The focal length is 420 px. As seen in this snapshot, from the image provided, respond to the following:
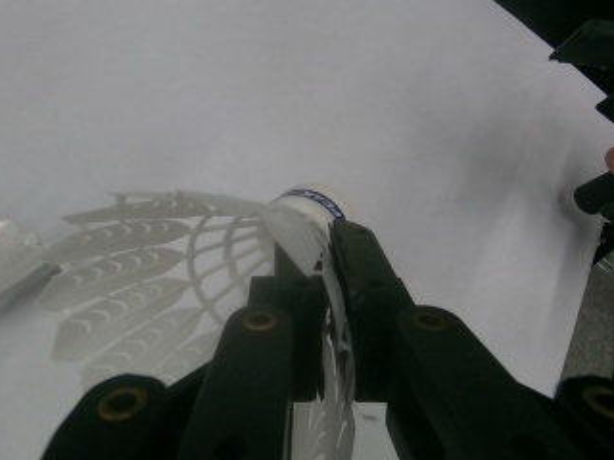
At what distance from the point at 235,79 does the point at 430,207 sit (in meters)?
0.161

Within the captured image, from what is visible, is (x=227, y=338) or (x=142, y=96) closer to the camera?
(x=227, y=338)

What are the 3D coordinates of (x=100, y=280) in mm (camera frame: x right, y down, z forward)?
(-95, 23, 185)

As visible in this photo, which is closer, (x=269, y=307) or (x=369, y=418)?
(x=269, y=307)

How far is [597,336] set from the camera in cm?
126.7

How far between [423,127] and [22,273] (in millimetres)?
277

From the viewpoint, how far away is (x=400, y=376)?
73 mm

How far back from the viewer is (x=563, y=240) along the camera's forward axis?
0.337 m

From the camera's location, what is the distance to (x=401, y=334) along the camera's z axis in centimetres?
7.0

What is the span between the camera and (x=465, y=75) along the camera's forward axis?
0.361m

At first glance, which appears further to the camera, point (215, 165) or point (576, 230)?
point (576, 230)

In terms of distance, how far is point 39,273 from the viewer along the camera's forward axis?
194 millimetres

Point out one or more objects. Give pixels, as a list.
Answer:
- white shuttlecock (307,206)

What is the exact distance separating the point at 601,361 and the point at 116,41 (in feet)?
4.815

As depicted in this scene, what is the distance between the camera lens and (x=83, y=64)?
0.782ft

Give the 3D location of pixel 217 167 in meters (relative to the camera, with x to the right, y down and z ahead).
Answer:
(-0.054, -0.038, 0.249)

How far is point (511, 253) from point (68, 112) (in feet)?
1.012

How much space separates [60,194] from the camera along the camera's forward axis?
21.0 cm
